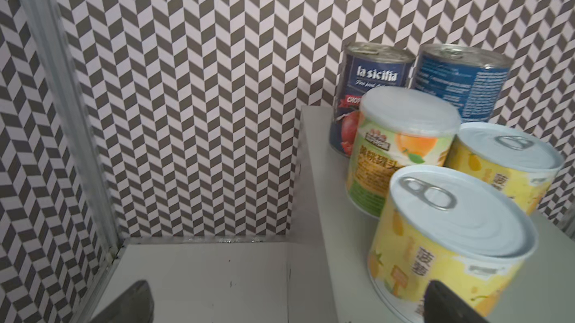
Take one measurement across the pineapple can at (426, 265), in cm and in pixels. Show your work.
Real size: about 9.6 cm
Opposite edges: (393, 312), (484, 184)
Size in pixels = sqrt((484 - 393)^2 + (312 - 184)^2) = 157 px
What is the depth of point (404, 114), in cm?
19.8
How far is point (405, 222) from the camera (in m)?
0.153
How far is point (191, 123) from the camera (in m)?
0.547
